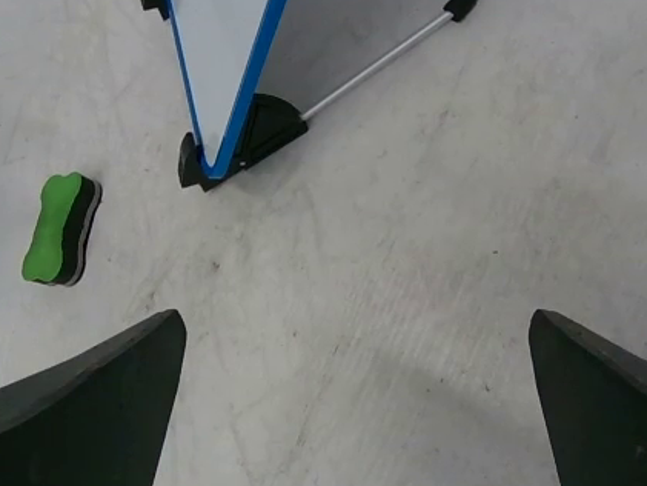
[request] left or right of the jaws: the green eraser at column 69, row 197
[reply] My answer: left.
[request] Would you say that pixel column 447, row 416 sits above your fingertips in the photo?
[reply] No.
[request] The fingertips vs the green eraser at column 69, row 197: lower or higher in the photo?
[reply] In the photo, the fingertips appear lower than the green eraser at column 69, row 197.
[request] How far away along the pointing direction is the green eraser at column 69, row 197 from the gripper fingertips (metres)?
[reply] Approx. 0.191 metres.
